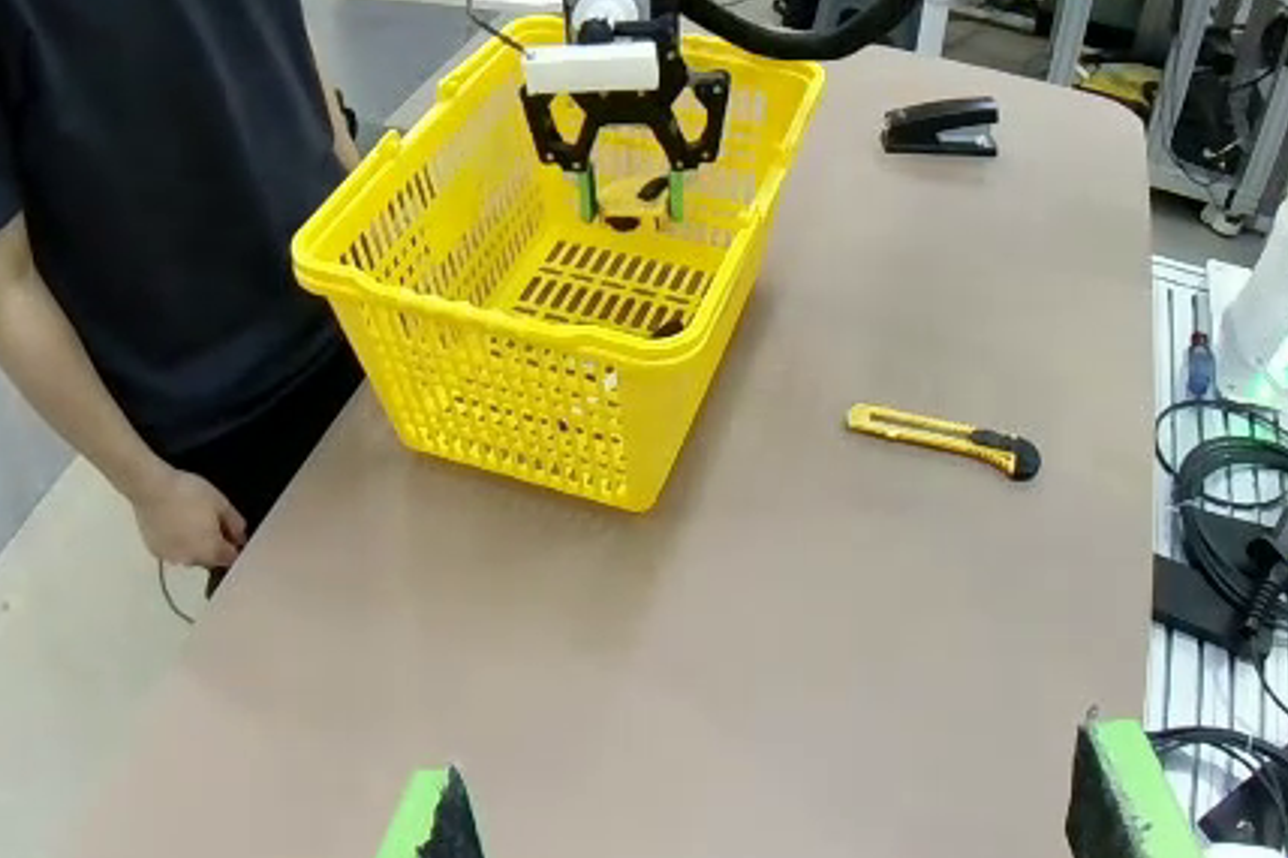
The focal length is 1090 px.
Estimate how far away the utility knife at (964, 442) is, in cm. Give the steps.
Real size ≈ 14.4 cm
Edge pixels: (852, 408), (1039, 465)
Size in the image = sqrt((1039 - 852)^2 + (465 - 408)^2) = 195 px
Distance from the camera = focal length * real size / size in the image = 1090 * 14.4 / 195 = 80.5 cm
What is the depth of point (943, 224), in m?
0.97
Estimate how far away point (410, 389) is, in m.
0.68
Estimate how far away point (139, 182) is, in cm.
71.6
